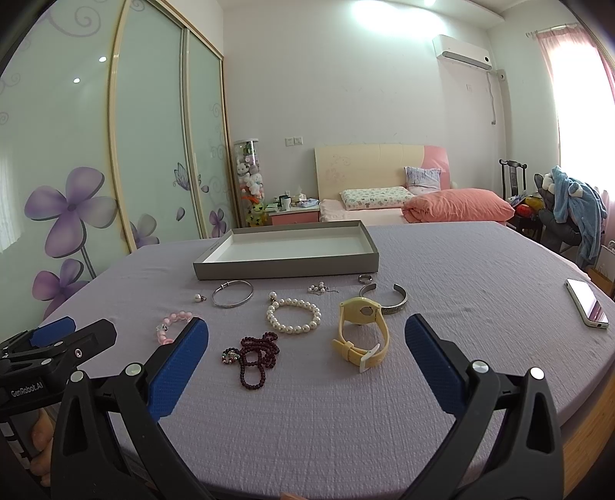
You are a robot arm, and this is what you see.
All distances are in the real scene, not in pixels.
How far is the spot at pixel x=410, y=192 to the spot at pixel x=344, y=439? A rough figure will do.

2.2 m.

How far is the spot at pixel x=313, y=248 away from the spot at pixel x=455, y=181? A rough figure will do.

2.6 m.

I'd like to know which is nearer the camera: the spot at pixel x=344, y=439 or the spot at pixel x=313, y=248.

The spot at pixel x=344, y=439.

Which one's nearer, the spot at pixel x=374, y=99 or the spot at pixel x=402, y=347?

The spot at pixel x=402, y=347.

